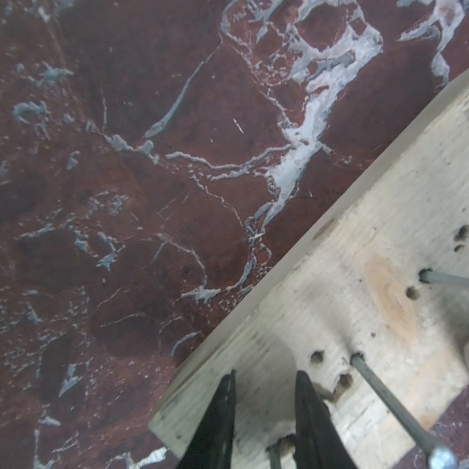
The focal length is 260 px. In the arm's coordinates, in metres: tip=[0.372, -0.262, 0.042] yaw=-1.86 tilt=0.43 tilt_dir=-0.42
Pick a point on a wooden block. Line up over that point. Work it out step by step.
Wooden block: at (458, 182)
Where the gripper would land: (263, 376)
Error right in the image ≈ 0.075 m
Error up in the image ≈ 0.068 m
Image right, in the arm's axes = (cos(yaw), sin(yaw)) = (cos(-1.86), sin(-1.86)) = (-0.285, -0.958)
Image up, in the arm's axes = (-sin(yaw), cos(yaw)) = (0.958, -0.285)
Move = error right × image right + error up × image up = 0.075 × (-0.285, -0.958) + 0.068 × (0.958, -0.285) = (0.044, -0.091) m
New position = tip + move = (0.372, -0.262) + (0.044, -0.091) = (0.416, -0.353) m
Length of the move = √(0.044² + (-0.091)²) = 0.101 m
Lined up before the move (within 0.02 m)? 0.101 ≥ 0.02, so no
